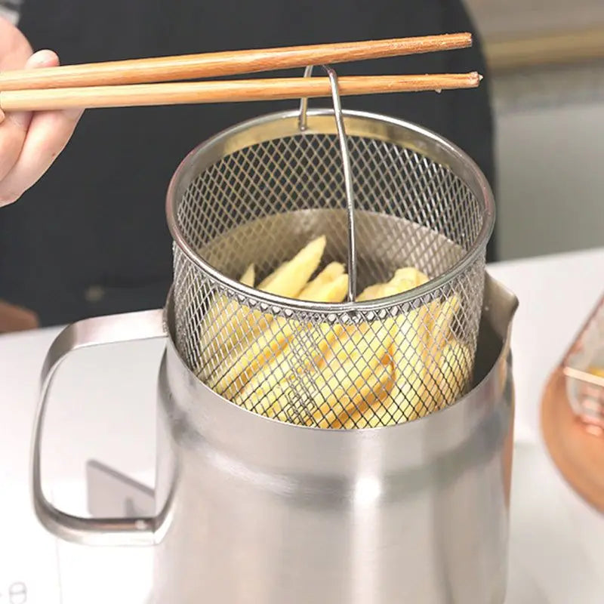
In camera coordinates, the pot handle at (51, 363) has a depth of 20.5 inches.
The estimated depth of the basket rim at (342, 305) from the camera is 18.4 inches.
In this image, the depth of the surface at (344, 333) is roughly 19.7 inches.
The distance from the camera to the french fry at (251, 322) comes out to 20.0 inches.
